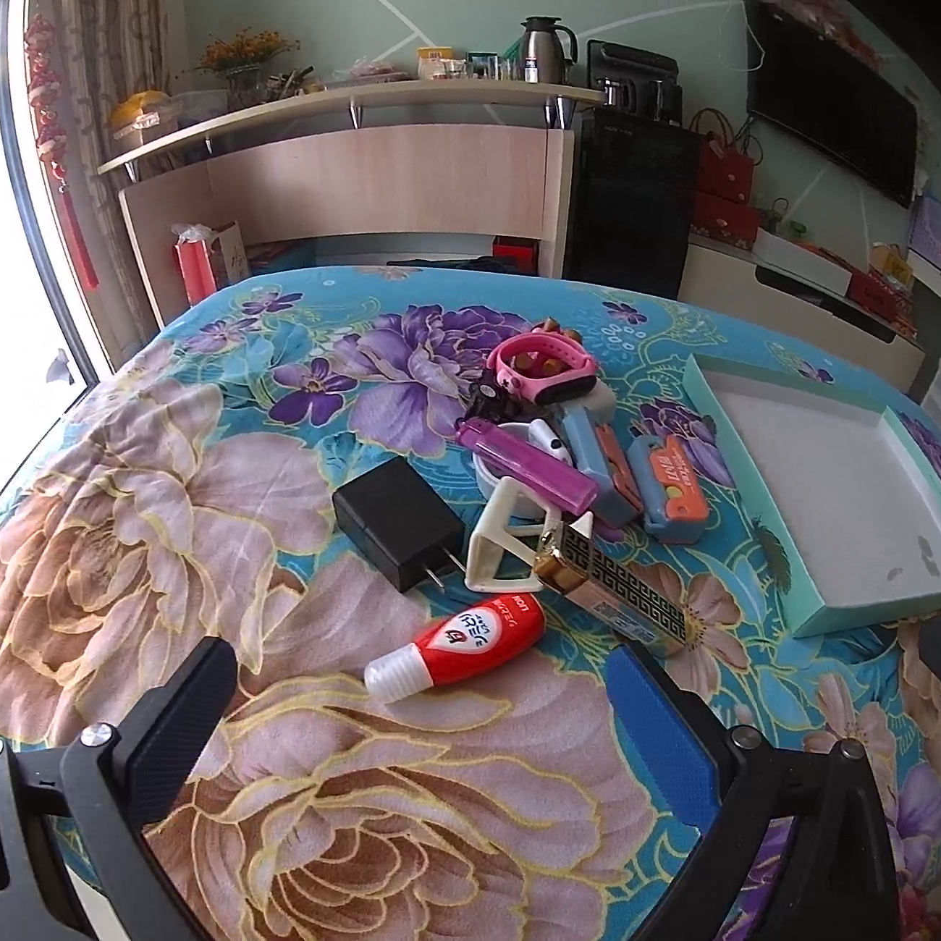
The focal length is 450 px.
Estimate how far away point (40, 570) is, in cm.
19.7
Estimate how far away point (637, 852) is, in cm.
11.7
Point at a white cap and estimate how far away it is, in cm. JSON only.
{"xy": [397, 674], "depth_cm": 16.2}
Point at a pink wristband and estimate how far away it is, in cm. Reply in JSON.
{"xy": [544, 366], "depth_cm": 26.8}
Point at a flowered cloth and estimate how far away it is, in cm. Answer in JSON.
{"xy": [135, 522], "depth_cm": 22.7}
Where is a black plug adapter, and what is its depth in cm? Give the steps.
Location: (392, 523)
Edges: (357, 477), (441, 570)
Size in pixels = √((441 − 357)² + (570 − 477)²) = 125 px
True size ≈ 5.8 cm
Depth = focal length × true size ÷ size in pixels = 450 × 5.8 ÷ 125 = 20.9 cm
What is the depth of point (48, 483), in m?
0.241
